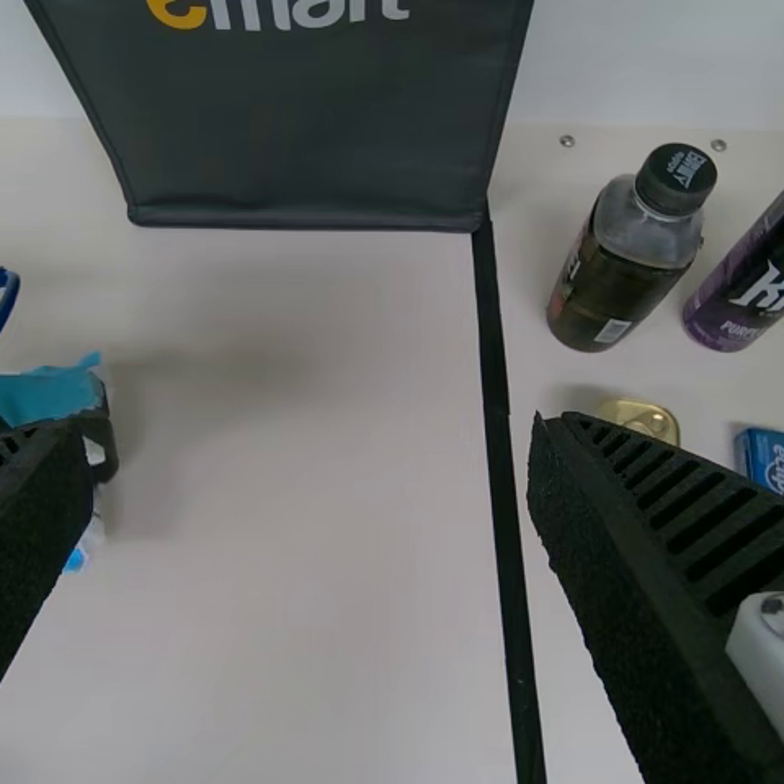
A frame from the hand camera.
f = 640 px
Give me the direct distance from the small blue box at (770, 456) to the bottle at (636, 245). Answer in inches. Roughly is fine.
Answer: Looks like 7 in.
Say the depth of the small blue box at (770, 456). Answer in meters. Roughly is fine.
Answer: It's roughly 0.43 m from the lens.
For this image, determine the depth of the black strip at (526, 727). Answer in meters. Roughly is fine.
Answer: 0.39 m.
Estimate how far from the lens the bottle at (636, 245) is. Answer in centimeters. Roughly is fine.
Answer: Estimated at 39 cm.
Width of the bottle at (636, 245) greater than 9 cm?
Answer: nope
